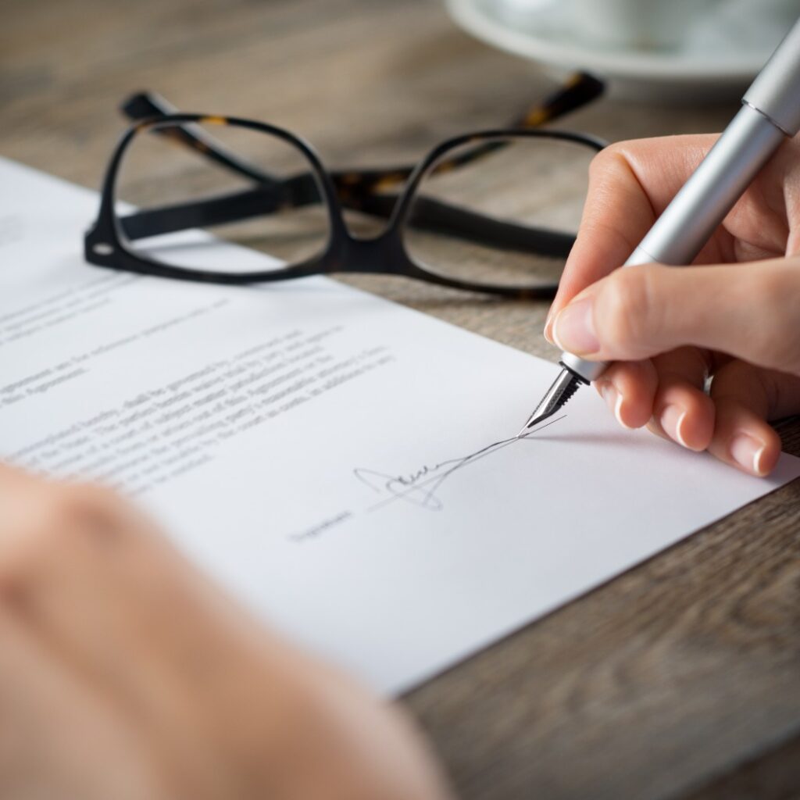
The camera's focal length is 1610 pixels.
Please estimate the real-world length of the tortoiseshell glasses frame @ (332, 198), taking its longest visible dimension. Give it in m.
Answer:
0.131
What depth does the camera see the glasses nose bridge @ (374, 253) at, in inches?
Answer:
15.5
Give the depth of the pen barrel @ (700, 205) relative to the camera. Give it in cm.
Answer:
32.4
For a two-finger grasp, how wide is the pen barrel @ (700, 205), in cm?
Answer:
1.0
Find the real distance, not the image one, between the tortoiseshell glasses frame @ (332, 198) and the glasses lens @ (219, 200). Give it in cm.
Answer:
4.0
